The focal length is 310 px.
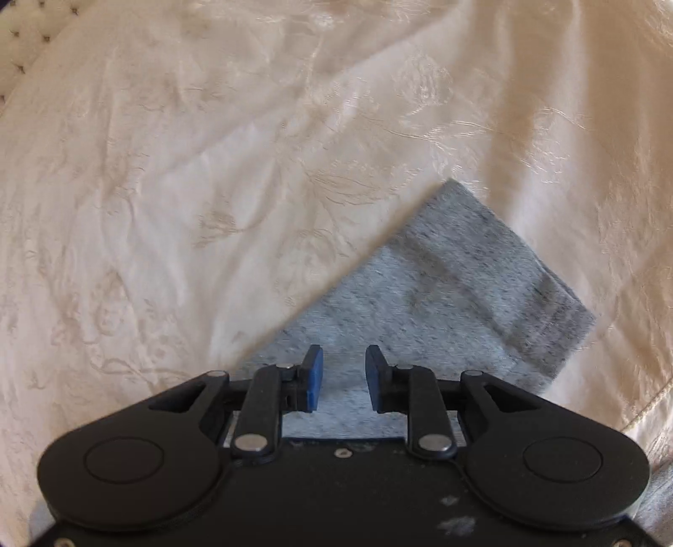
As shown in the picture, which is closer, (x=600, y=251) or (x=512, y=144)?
(x=600, y=251)

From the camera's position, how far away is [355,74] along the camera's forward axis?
0.23m

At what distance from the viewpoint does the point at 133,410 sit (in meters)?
0.06

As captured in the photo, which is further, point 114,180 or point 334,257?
point 114,180

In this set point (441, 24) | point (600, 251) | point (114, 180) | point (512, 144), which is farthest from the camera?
point (114, 180)

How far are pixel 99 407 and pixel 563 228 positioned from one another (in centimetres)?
39.6

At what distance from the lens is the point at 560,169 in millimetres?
170

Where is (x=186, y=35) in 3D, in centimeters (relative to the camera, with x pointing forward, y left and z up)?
(32.0, 23.7, 36.2)

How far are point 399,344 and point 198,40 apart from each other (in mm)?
451

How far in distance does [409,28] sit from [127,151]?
320 millimetres

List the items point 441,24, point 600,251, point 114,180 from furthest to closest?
point 114,180 > point 441,24 > point 600,251

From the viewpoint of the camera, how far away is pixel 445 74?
0.21 metres

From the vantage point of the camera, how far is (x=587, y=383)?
0.15m

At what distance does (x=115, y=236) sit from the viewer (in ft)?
0.78

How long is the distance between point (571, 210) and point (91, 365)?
410 mm

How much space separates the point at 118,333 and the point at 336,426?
0.641 ft

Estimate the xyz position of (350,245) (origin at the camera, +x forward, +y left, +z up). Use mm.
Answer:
(198, -4, 20)

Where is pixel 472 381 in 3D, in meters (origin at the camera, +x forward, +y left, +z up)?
(0.081, -0.037, -0.031)

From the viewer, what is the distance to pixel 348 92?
0.739 ft

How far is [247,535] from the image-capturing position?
3.3 centimetres

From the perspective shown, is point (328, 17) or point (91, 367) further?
point (328, 17)

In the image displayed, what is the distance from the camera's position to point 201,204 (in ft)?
0.74

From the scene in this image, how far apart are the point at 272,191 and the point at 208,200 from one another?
0.06 meters
